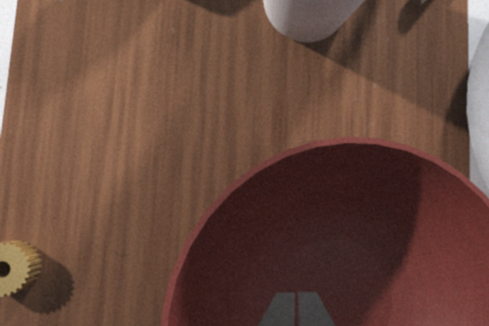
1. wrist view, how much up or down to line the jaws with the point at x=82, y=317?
5.7 cm down
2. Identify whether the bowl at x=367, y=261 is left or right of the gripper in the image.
right
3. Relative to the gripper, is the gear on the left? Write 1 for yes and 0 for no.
1
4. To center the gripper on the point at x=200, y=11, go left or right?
left
